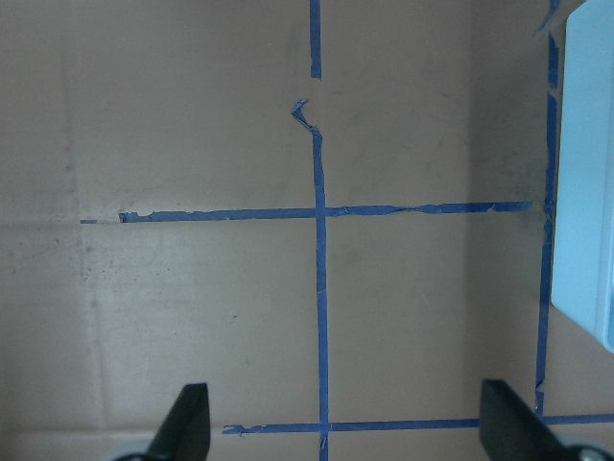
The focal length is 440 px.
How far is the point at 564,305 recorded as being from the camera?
452 mm

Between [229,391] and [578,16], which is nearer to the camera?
[578,16]

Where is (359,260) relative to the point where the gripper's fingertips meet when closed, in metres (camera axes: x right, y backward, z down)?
(0.038, -0.311, -0.025)

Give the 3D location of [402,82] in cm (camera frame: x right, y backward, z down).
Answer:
(9.0, -44.5, -14.6)

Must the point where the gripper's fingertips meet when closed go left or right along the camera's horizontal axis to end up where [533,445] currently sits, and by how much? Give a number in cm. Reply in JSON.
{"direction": "right", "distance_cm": 4.5}

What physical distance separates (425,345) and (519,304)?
110mm

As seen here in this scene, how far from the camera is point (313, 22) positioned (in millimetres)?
437

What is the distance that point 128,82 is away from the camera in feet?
1.46

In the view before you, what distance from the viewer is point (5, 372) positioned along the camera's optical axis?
488 millimetres

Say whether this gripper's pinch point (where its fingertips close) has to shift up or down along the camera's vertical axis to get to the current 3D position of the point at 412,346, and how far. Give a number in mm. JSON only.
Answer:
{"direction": "down", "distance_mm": 69}

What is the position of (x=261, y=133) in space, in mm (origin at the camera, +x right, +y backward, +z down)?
(-53, -453, -95)

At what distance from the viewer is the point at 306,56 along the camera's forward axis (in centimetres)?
44.2

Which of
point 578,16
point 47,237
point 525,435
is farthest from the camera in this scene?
point 47,237

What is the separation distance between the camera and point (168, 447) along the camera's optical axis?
11.0cm

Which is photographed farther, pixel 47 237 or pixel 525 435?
pixel 47 237

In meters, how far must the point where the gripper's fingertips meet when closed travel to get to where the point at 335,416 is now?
0.37

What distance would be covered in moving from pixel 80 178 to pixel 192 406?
1.324 feet

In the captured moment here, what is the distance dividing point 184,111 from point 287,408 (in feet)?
1.11

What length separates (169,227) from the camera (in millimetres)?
466

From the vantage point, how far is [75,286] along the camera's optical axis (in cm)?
47.5

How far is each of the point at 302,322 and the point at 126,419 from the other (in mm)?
228

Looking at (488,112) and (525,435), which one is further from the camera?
(488,112)

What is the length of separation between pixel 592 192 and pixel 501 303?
146mm

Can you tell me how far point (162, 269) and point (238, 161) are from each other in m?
0.14

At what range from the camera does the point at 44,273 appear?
0.47m

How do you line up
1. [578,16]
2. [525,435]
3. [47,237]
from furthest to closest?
[47,237] > [578,16] > [525,435]

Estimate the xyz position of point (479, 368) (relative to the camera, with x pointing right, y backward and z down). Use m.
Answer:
(0.183, -0.487, 0.155)
